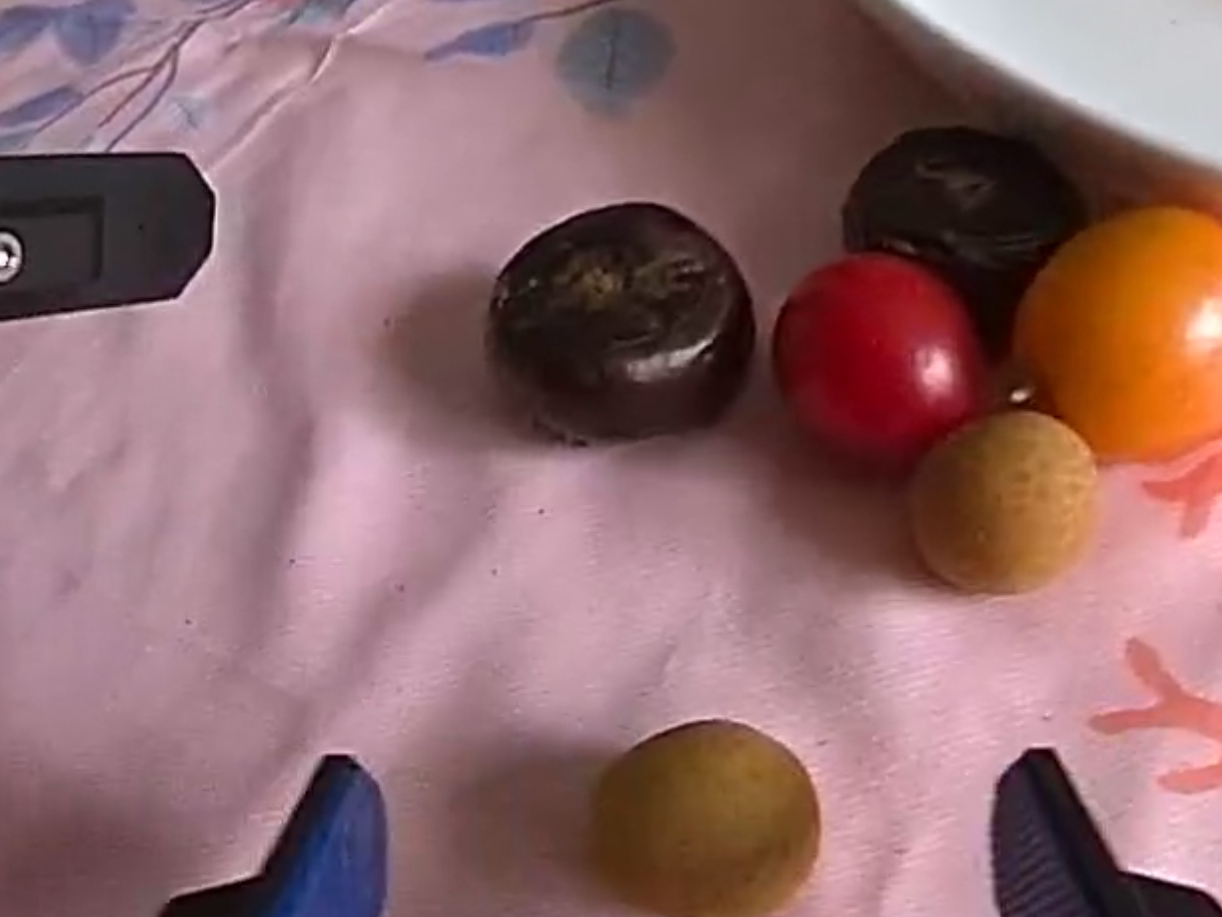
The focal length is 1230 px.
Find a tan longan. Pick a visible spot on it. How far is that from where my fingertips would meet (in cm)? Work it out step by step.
Where the fingertips would meet: pixel (707, 805), depth ≈ 12.9 cm
Tan longan: pixel (1003, 504), depth ≈ 15.0 cm
Forward = object depth - fingertip depth = 15.0 - 12.9 = 2.1 cm
Right of the fingertips ≈ 3.7 cm
Down from the fingertips ≈ -3.2 cm
Straight-line distance = √(forward² + right² + down²) = √(2.1² + 3.7² + (-3.2)²) = 5.3 cm
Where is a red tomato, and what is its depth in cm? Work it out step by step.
Location: (883, 358)
Edges: (797, 425), (955, 291)
Apparent span = √((955 - 797)² + (425 - 291)²) = 207 px
Physical span ≈ 2.9 cm
Depth = focal length · physical span / apparent span = 1230 · 2.9 / 207 = 17.2 cm
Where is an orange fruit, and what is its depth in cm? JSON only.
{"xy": [1143, 330], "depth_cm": 15.6}
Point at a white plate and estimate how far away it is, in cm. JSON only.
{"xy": [1113, 40], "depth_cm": 23.5}
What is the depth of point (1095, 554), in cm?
16.7
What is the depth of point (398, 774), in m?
0.156
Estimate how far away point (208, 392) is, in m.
0.207
